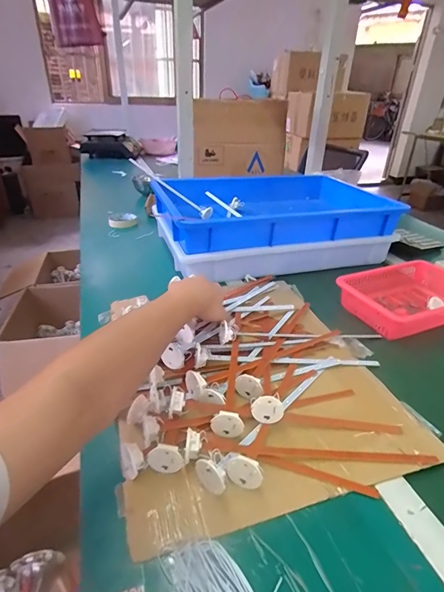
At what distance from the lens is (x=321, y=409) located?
47.3cm

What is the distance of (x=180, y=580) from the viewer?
304 millimetres

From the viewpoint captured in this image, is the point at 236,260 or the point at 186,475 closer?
the point at 186,475

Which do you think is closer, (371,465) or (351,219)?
(371,465)

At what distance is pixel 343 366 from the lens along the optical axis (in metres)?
0.548

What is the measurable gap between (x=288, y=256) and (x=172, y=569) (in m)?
0.610

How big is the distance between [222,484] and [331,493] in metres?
0.119

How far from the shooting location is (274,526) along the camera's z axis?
348mm

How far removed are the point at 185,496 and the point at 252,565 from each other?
9.1cm

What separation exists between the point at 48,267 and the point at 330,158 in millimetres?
1740

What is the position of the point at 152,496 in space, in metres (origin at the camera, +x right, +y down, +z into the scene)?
(-0.074, 0.212, 0.372)

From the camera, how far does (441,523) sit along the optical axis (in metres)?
0.357

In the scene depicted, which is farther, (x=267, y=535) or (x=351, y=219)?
(x=351, y=219)

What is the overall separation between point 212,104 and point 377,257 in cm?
84.4

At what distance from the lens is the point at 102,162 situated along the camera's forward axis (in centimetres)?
226.4

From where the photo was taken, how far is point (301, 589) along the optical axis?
0.305 m

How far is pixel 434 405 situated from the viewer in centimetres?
50.0

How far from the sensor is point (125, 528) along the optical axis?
0.347 metres

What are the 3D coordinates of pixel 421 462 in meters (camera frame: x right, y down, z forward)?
(0.230, 0.192, 0.405)

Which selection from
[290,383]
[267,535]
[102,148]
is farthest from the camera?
[102,148]

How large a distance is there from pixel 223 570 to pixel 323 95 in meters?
1.201

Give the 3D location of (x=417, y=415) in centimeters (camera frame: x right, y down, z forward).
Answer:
(26.6, 16.2, 47.6)

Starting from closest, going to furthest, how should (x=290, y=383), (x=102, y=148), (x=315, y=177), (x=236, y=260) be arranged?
(x=290, y=383), (x=236, y=260), (x=315, y=177), (x=102, y=148)
